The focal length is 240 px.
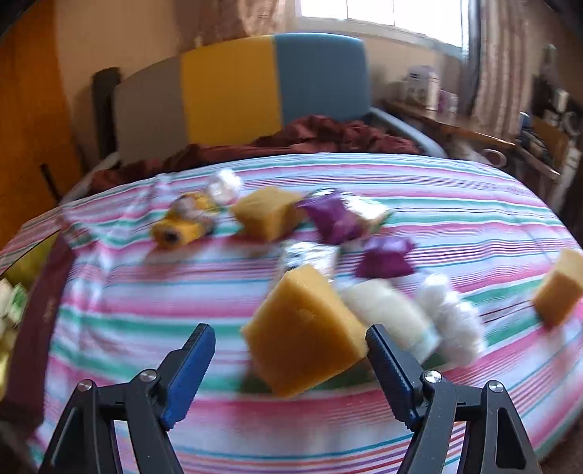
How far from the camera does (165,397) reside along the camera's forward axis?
0.190 ft

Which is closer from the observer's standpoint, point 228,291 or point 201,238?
point 228,291

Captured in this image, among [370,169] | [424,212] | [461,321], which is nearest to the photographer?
[461,321]

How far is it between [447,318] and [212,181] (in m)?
0.31

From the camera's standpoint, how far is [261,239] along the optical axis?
0.850 feet

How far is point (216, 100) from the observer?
31.87 inches

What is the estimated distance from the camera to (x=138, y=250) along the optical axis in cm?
25.9

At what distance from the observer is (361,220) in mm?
253

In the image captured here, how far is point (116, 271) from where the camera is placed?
0.761 ft

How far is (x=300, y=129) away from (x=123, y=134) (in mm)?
843

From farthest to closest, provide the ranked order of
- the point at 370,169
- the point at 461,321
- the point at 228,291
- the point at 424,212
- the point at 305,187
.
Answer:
1. the point at 370,169
2. the point at 305,187
3. the point at 424,212
4. the point at 228,291
5. the point at 461,321

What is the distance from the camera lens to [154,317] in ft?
0.60

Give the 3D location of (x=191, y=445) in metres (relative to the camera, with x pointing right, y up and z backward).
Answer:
(-0.066, -0.132, -0.100)

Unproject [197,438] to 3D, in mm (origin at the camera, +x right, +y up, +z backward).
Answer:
(-62, -128, -105)

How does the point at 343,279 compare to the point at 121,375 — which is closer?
the point at 121,375

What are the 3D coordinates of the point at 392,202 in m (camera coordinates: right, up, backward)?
(0.141, 0.051, -0.317)

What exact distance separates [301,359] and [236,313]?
93 mm

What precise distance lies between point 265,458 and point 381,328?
0.352 ft

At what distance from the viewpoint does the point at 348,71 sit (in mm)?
791

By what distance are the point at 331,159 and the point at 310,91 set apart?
577mm

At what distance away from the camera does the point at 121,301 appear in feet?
0.64

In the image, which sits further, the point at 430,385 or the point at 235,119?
the point at 235,119

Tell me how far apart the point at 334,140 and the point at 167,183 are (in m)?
0.43
